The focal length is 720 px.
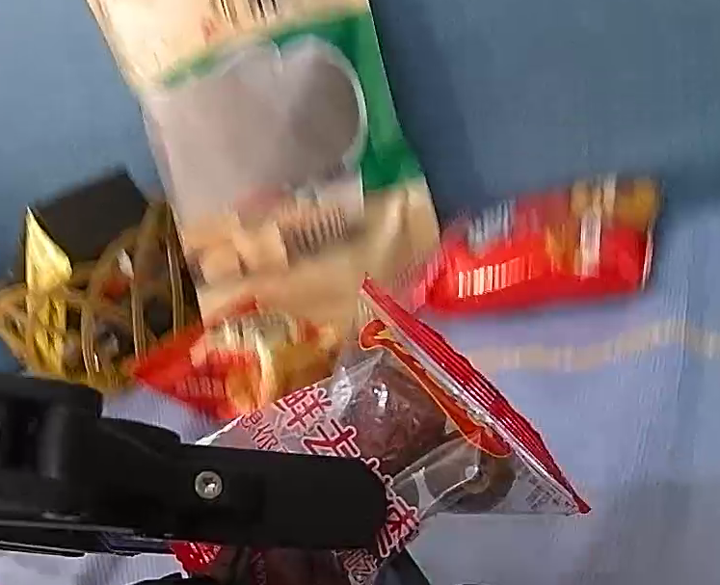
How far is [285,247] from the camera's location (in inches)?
13.49

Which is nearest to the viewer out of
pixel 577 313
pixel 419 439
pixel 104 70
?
pixel 419 439

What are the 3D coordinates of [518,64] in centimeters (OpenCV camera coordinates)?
(7.4, -10.9, 32.2)

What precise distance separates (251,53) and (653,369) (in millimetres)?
228

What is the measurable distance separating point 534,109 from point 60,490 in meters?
0.293

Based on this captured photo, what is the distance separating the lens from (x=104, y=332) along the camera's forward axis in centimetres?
39.4

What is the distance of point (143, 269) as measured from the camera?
39.8 centimetres

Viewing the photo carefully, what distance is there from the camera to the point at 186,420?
13.37 inches

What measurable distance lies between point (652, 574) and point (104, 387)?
1.093 ft

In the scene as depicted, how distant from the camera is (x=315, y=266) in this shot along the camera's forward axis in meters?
0.341

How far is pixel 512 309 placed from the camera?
29.0 cm

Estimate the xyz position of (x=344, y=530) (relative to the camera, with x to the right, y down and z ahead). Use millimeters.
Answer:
(-3, 44, 129)

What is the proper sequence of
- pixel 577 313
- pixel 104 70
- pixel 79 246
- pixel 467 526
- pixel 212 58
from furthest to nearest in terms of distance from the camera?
pixel 104 70, pixel 79 246, pixel 212 58, pixel 577 313, pixel 467 526

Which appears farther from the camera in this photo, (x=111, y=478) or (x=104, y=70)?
(x=104, y=70)

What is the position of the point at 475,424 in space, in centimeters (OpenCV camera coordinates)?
(2.7, 3.0, 16.1)

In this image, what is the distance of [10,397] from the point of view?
90 millimetres

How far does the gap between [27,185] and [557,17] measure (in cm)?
43.8

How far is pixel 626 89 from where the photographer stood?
0.301 meters

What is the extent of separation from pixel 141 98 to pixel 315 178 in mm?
114

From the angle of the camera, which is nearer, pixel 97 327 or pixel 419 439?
pixel 419 439

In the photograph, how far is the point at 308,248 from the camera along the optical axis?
34.0 cm

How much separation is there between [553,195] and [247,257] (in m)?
0.152

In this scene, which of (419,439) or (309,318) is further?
(309,318)
